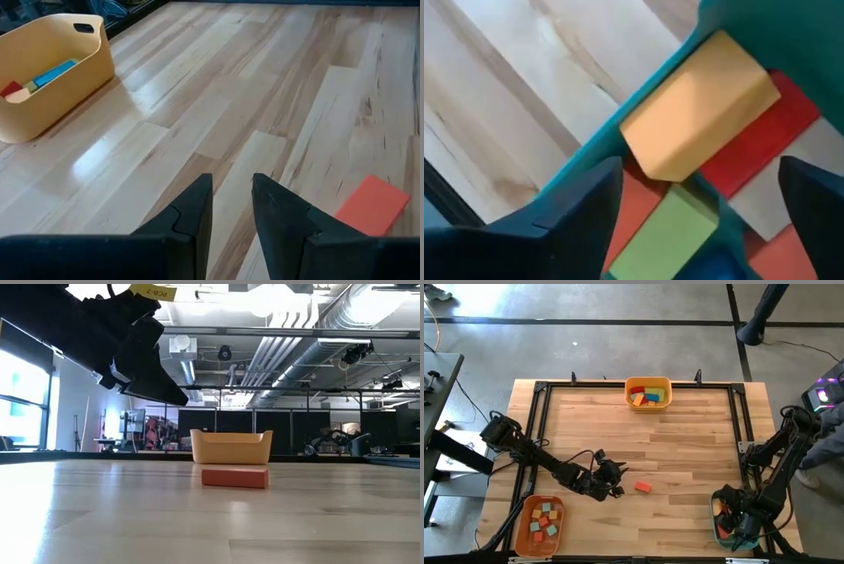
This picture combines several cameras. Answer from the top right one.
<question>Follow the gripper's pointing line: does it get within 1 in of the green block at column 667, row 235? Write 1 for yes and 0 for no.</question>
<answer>0</answer>
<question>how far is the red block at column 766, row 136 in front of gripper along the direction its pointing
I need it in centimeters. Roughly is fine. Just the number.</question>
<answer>3</answer>
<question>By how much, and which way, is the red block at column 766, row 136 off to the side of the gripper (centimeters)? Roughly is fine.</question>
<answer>3 to the right</answer>
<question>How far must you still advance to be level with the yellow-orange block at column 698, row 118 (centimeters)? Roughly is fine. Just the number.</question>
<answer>2</answer>
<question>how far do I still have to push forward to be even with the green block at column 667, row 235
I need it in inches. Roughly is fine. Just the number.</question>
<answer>1</answer>
